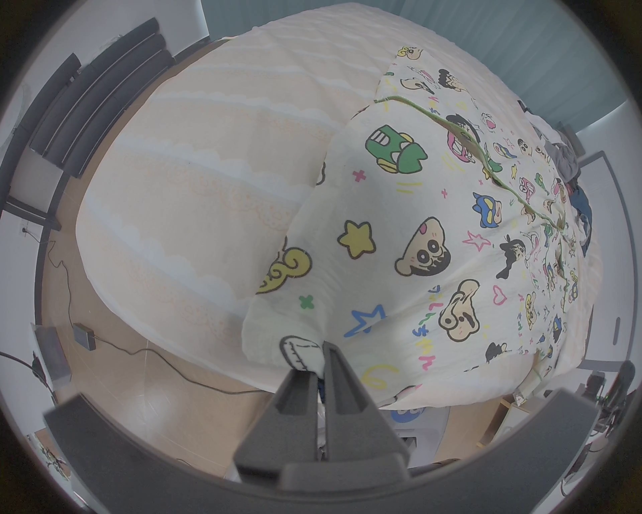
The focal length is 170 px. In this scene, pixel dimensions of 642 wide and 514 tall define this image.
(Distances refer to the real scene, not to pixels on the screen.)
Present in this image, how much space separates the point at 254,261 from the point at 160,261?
0.222ft

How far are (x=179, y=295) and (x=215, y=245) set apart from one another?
0.041 meters

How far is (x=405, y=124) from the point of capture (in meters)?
0.109

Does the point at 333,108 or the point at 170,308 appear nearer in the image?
the point at 170,308

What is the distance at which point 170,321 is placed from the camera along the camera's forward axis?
9.1 cm

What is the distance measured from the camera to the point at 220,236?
95mm

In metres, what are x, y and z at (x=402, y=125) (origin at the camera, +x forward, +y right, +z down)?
(0.109, 0.065, -0.104)

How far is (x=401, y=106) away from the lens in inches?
4.32

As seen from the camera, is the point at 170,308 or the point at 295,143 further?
the point at 295,143

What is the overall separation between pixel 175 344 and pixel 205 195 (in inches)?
4.30

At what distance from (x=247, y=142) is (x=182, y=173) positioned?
5.4 centimetres

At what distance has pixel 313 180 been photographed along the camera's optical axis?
10.9cm

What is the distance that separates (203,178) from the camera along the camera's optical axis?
0.327ft

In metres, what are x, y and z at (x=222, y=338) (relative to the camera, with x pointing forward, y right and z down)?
(0.092, -0.060, 0.050)

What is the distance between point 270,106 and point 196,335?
0.620 ft

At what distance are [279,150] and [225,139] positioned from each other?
4.6cm

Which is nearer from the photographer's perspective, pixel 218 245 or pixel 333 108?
pixel 218 245

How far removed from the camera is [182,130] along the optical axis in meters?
0.106

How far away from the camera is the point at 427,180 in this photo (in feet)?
0.356

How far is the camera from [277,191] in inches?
4.12

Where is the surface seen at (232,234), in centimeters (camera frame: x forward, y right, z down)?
(9.6, -5.3, -1.4)
